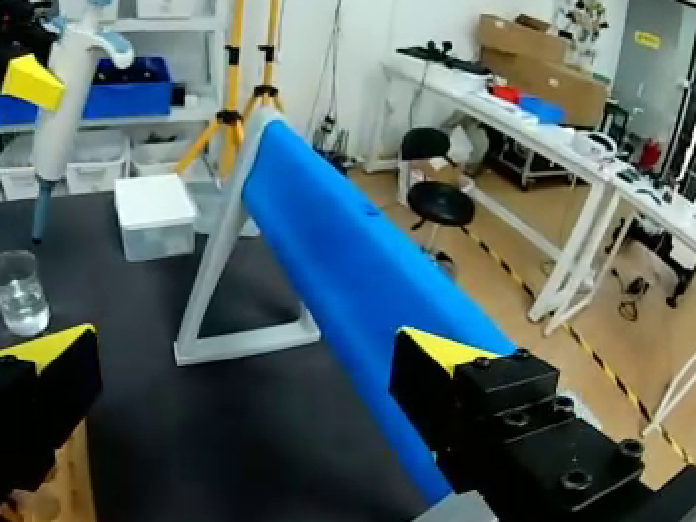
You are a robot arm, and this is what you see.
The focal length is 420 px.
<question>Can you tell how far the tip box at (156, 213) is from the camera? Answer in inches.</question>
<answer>Approximately 20.2 inches.</answer>
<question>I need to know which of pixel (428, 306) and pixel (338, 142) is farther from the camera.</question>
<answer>Pixel (338, 142).</answer>
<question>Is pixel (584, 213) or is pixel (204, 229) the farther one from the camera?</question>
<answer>Pixel (584, 213) is further away.</answer>
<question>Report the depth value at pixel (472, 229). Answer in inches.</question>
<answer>Estimated at 95.3 inches.</answer>
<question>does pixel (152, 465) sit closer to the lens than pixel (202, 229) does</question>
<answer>Yes</answer>
